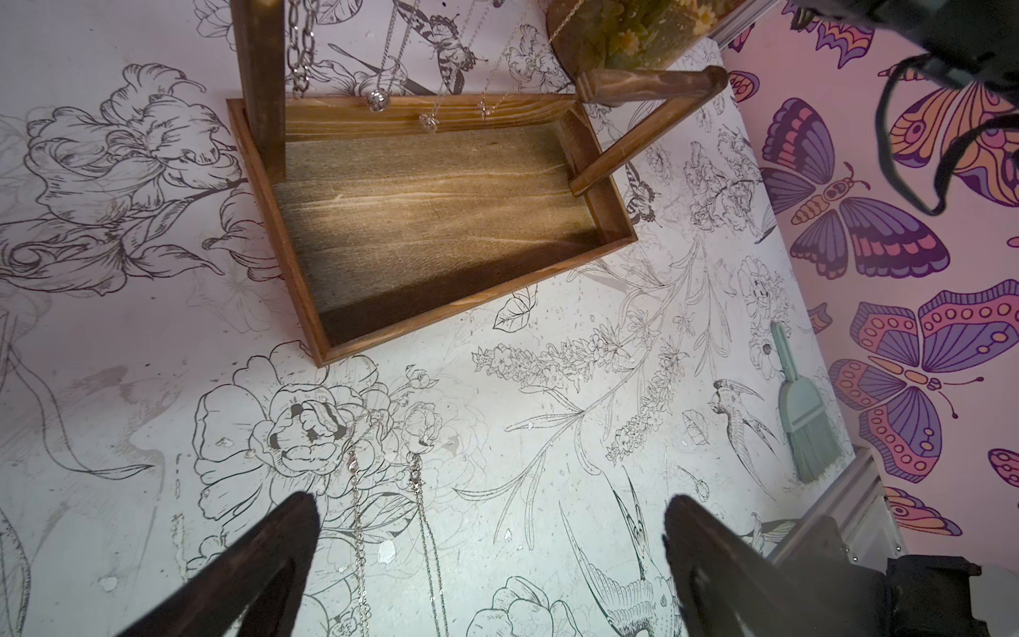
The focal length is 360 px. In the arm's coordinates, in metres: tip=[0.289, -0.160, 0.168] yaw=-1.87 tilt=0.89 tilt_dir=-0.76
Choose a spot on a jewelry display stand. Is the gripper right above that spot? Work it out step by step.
Jewelry display stand: at (415, 224)
Spot straight below the gripper: (372, 465)
Error right in the picture ≈ 0.015 m
Error up in the picture ≈ 0.164 m
Picture right, in the arm's axes = (cos(yaw), sin(yaw)) = (cos(-1.87), sin(-1.87)) = (-0.295, -0.956)
Picture up, in the arm's axes = (-sin(yaw), cos(yaw)) = (0.956, -0.295)
Move = error right · picture right + error up · picture up = 0.015 · (-0.295, -0.956) + 0.164 · (0.956, -0.295) = (0.152, -0.063) m
Target = tip + move = (0.289, -0.160) + (0.152, -0.063) = (0.441, -0.223) m
Distance to move = √(0.152² + (-0.063)²) = 0.165 m
Lined up (within 0.02 m)? 0.165 ≥ 0.02, so no
